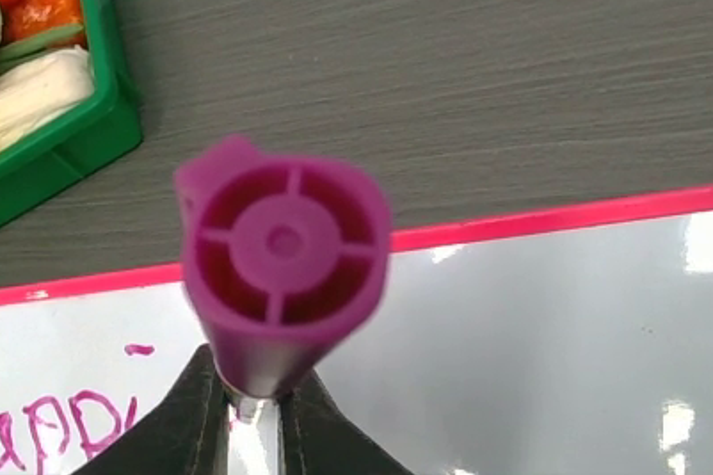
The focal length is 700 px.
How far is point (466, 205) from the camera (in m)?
0.375
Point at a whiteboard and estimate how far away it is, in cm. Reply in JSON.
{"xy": [639, 338], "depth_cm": 16.1}
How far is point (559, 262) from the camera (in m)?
0.166
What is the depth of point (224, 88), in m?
0.493
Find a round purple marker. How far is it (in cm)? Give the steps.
Location: (287, 233)
Endpoints: (183, 274), (388, 254)
Apparent size = √((388 − 183)² + (274 − 254)²) = 206 px
Real size ≈ 1.6 cm
Depth = focal length × real size / apparent size = 700 × 1.6 / 206 = 5.4 cm
